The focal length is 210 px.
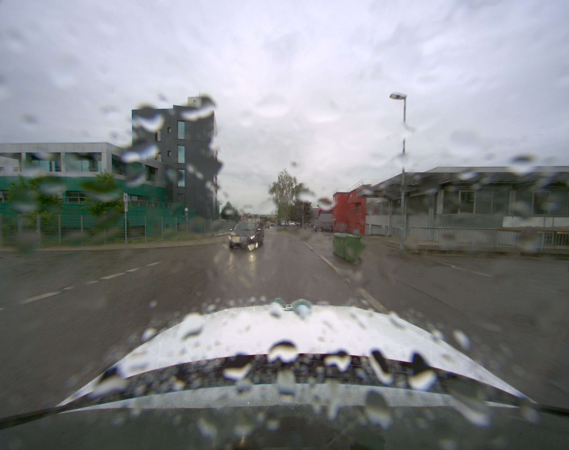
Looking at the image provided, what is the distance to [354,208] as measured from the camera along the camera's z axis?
46.5 metres

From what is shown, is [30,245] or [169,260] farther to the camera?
[30,245]

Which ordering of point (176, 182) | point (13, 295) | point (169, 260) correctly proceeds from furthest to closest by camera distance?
point (176, 182) → point (169, 260) → point (13, 295)

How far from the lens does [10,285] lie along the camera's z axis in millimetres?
5753

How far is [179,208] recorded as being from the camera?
3228 cm

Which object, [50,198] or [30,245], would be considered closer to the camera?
[30,245]

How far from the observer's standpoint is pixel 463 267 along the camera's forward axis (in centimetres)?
741

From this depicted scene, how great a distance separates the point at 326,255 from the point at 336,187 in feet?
145

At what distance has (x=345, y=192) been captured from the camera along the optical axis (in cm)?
5211

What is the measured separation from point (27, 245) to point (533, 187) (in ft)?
122

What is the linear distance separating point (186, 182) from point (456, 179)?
36392 millimetres

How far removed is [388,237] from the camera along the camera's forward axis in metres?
25.6

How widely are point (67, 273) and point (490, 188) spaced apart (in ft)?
85.5

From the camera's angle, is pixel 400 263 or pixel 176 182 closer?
pixel 400 263

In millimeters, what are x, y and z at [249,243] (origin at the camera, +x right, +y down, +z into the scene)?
(-2636, 1310, 14558)

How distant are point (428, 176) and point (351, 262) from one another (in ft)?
33.8

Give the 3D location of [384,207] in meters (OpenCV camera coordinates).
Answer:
(13.63, -2.29, 30.24)

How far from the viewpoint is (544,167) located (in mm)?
16601

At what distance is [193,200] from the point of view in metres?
36.4

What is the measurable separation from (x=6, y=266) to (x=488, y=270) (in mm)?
17958

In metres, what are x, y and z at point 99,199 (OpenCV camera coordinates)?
(-14.88, -1.89, 16.73)

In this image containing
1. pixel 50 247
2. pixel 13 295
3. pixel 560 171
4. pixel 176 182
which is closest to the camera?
pixel 13 295

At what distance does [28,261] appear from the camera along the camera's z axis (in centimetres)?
958
